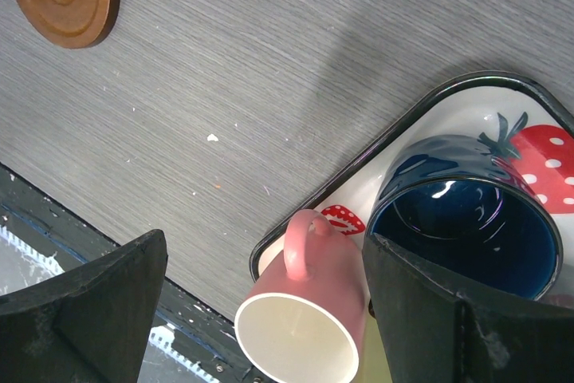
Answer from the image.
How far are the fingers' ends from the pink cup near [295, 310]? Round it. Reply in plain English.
Close to 4 inches.

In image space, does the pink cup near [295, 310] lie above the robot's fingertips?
No.

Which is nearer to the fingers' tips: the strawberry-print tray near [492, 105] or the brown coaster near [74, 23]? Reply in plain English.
Should be the strawberry-print tray.

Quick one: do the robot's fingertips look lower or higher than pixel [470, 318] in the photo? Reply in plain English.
In the photo, the robot's fingertips appear higher than pixel [470, 318].

